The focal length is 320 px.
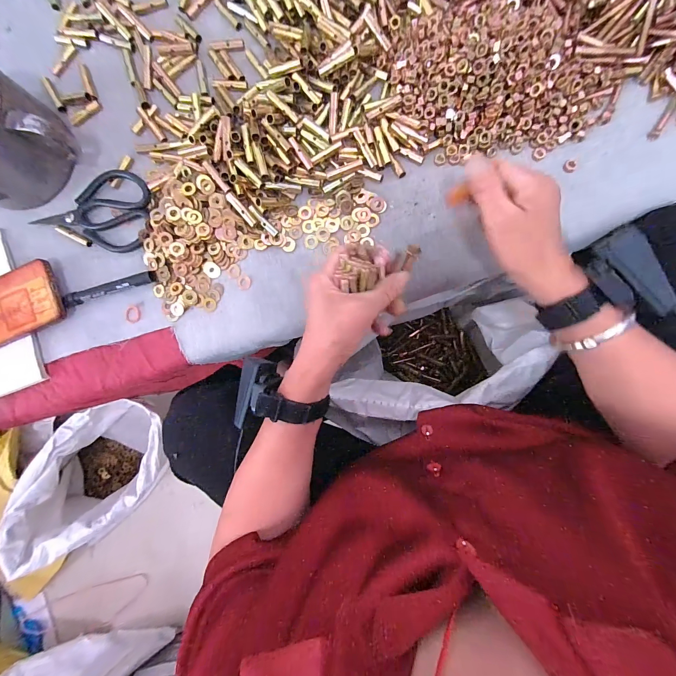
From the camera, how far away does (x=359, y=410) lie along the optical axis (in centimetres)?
41.4

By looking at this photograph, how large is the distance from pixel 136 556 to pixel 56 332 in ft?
2.460

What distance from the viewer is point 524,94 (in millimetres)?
336

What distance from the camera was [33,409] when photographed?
393mm

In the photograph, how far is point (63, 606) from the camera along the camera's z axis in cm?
77.2

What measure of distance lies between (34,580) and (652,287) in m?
1.277

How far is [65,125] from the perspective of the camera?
40.0cm

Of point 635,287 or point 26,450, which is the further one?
point 26,450

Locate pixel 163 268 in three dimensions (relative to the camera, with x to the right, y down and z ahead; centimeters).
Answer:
(-21.0, -8.3, 38.2)

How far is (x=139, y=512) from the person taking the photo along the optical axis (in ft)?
2.707

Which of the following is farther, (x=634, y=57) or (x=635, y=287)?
(x=634, y=57)

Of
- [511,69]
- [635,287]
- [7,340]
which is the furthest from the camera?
[7,340]

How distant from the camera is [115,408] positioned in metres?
0.675

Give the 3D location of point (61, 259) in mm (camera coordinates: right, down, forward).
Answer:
(-339, -96, 389)

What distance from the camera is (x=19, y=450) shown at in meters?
0.682

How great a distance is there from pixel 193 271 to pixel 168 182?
0.106m

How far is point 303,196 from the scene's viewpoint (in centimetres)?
38.2

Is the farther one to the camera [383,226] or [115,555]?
[115,555]

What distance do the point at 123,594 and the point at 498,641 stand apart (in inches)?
41.13

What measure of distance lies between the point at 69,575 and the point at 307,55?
1165mm

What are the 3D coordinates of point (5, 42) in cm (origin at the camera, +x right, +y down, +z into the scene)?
(-41.9, -37.3, 40.1)

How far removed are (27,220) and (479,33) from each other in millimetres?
563

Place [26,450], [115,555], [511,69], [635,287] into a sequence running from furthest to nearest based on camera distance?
1. [115,555]
2. [26,450]
3. [511,69]
4. [635,287]
